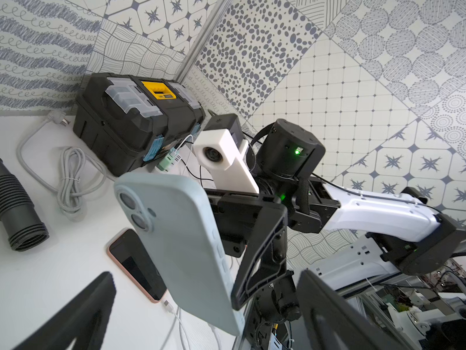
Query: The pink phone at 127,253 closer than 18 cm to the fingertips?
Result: Nope.
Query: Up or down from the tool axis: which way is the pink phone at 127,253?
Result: Down.
